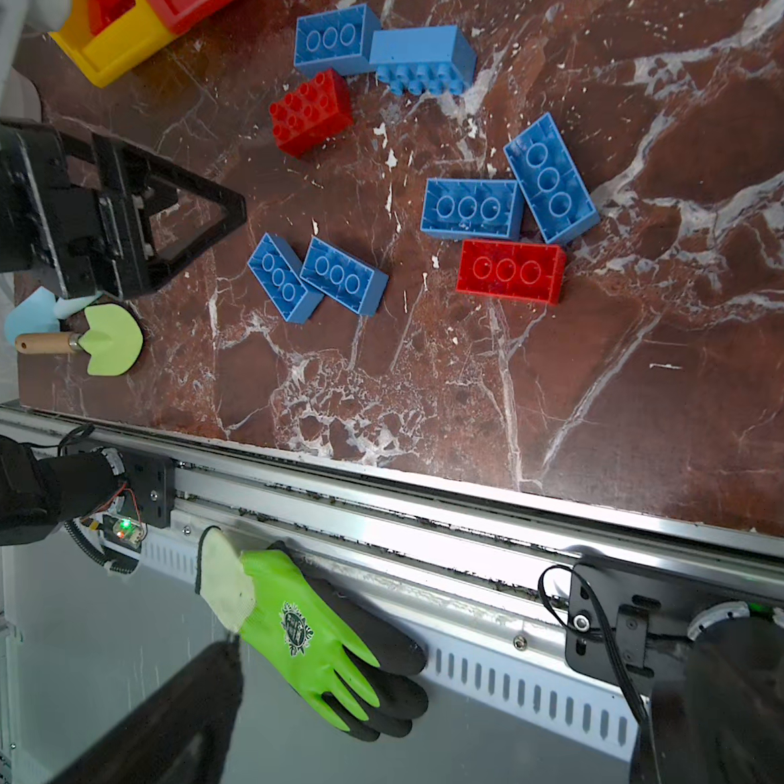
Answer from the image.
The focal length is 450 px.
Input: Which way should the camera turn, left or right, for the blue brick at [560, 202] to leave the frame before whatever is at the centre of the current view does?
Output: left
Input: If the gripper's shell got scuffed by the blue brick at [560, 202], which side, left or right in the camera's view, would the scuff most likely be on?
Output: right
